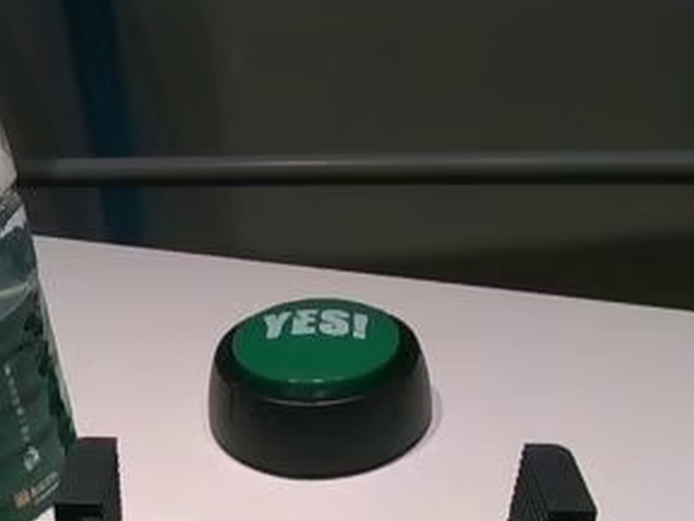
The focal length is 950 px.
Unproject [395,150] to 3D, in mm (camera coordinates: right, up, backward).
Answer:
(44, 105, -935)

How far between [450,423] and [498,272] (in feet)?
2.00

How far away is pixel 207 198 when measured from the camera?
1.01 metres

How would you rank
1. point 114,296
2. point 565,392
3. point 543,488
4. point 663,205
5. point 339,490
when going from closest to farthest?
point 543,488
point 339,490
point 565,392
point 114,296
point 663,205

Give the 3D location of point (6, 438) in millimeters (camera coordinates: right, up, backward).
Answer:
(-77, -40, -206)

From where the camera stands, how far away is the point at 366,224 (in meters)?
0.98

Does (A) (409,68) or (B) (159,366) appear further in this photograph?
(A) (409,68)

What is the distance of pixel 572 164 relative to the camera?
0.74 metres

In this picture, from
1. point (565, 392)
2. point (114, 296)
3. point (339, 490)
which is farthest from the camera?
point (114, 296)

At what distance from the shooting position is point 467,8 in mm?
861

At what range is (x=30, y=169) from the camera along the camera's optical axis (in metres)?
0.84

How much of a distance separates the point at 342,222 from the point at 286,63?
0.551 ft

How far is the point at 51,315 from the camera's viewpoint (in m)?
0.46

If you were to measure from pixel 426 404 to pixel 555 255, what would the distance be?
60.7 cm

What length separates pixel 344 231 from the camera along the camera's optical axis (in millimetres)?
987

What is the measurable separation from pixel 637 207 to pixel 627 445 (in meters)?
0.59

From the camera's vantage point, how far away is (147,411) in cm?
38.2

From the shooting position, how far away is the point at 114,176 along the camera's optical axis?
814 mm

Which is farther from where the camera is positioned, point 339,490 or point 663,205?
point 663,205

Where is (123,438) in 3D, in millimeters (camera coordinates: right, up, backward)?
(-89, -70, -365)

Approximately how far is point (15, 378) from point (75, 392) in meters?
0.20

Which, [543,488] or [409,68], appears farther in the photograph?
[409,68]

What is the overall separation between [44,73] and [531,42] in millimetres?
487
